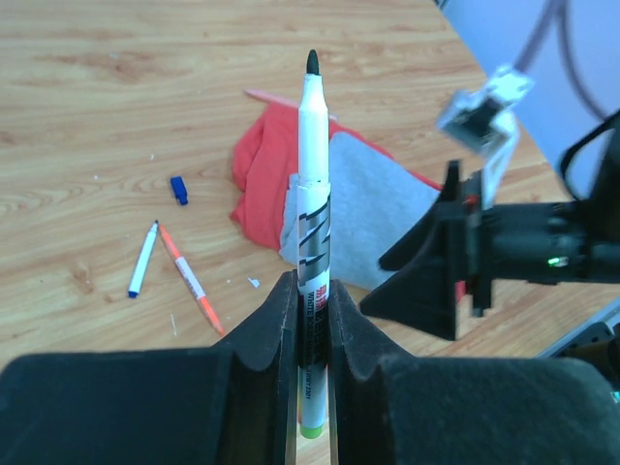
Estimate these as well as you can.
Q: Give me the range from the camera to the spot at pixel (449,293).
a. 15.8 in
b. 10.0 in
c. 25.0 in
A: b
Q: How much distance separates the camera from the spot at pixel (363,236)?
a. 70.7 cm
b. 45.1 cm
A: b
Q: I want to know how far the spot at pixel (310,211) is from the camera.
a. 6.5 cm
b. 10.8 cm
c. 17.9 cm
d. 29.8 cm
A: b
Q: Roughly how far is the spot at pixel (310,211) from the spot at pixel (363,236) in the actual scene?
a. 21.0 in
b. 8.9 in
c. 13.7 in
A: c
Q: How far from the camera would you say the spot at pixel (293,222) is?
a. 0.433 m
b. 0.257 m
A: a
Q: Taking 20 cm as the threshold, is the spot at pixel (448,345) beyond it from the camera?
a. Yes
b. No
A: a
